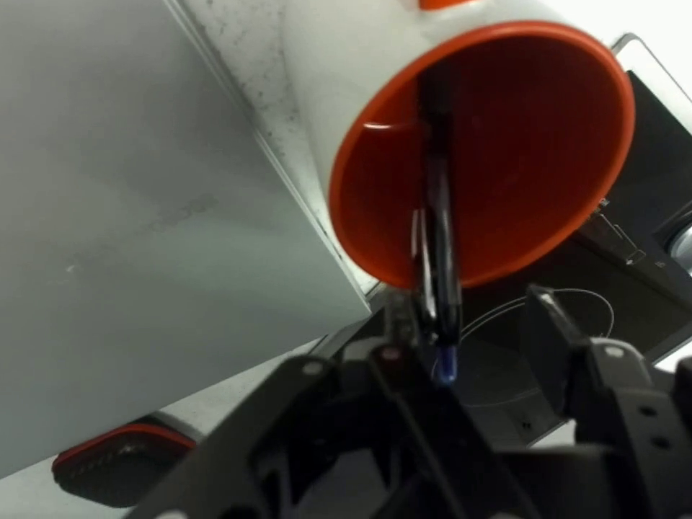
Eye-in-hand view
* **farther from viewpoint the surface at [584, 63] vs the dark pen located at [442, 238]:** dark pen located at [442, 238]
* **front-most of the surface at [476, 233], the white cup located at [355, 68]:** white cup located at [355, 68]
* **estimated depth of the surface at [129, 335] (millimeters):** 268
